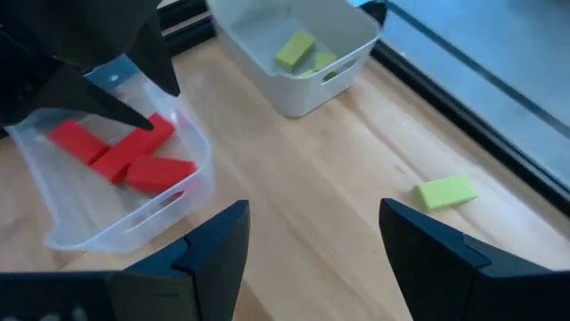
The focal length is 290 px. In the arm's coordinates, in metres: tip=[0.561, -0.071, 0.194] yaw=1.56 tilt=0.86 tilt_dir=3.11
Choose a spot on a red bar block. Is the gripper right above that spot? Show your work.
Red bar block: pixel (69, 136)
Going straight down, the gripper lands at: (298, 277)
Offset right in the image: about -0.252 m
Offset up in the image: about 0.140 m
Image right, in the arm's axes = (cos(yaw), sin(yaw)) = (cos(1.56), sin(1.56)) = (0.011, 1.000)
Image up, in the arm's axes = (-sin(yaw), cos(yaw)) = (-1.000, 0.011)
Move = offset right * image right + offset up * image up = -0.252 * (0.011, 1.000) + 0.140 * (-1.000, 0.011) = (-0.143, -0.250) m
Target = tip + move = (0.561, -0.071) + (-0.143, -0.250) = (0.418, -0.321) m
Distance to move = sqrt((-0.143)^2 + (-0.250)^2) = 0.288 m
Lined up (within 0.02 m)? 0.288 >= 0.02, so no
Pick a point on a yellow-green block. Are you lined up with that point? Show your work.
Yellow-green block: pixel (448, 192)
Going straight down, the gripper lands at: (298, 277)
Offset right in the image: about 0.167 m
Offset up in the image: about 0.087 m
Image right, in the arm's axes = (cos(yaw), sin(yaw)) = (cos(1.56), sin(1.56)) = (0.011, 1.000)
Image up, in the arm's axes = (-sin(yaw), cos(yaw)) = (-1.000, 0.011)
Move = offset right * image right + offset up * image up = 0.167 * (0.011, 1.000) + 0.087 * (-1.000, 0.011) = (-0.085, 0.168) m
Target = tip + move = (0.561, -0.071) + (-0.085, 0.168) = (0.476, 0.097) m
Distance to move = sqrt((-0.085)^2 + 0.168^2) = 0.188 m
Lined up (within 0.02 m)? 0.188 >= 0.02, so no
